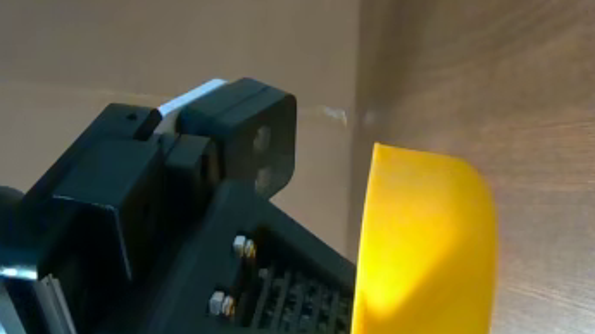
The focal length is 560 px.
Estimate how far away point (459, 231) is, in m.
0.114
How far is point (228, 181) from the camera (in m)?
0.156
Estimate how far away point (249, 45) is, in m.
0.837
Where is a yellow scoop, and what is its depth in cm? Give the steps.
Position in the image: (423, 305)
Edges: (357, 273), (492, 287)
Size in the image = √((492 - 357)² + (287 - 273)²) = 136 px
True size ≈ 2.8 cm
Depth = focal length · true size / size in the image = 560 · 2.8 / 136 = 11.5 cm
